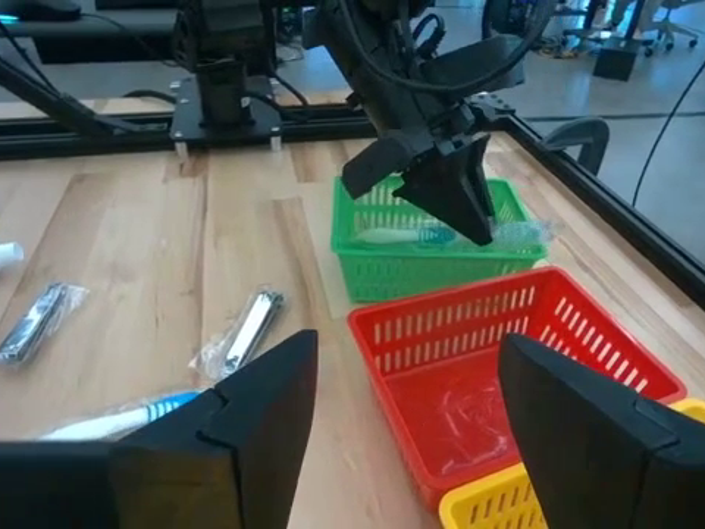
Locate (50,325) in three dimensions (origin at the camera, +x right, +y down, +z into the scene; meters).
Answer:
(-0.210, 0.043, 0.339)

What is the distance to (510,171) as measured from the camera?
0.547 m

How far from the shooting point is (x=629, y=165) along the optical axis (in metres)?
2.489

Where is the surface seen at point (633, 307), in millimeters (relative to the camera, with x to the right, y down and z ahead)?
(226, 35, 370)

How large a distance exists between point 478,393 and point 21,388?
0.928 ft

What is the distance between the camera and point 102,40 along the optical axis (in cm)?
77.7

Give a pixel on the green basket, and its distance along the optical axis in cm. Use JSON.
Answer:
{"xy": [407, 257], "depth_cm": 34.3}

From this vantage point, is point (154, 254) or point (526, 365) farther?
point (154, 254)

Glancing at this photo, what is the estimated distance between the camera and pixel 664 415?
0.215 feet

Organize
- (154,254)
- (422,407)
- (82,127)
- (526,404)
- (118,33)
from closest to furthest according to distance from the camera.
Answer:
(526,404), (422,407), (154,254), (82,127), (118,33)

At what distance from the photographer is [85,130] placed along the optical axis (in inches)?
21.01

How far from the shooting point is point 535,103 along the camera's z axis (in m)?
3.210

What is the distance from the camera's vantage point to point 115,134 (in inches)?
21.35

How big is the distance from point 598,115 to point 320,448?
11.203 ft

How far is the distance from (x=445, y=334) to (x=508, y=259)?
0.236 ft

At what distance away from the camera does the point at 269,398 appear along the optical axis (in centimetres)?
7.1

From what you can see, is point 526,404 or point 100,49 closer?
point 526,404

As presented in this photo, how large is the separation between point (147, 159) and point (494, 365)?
0.439m
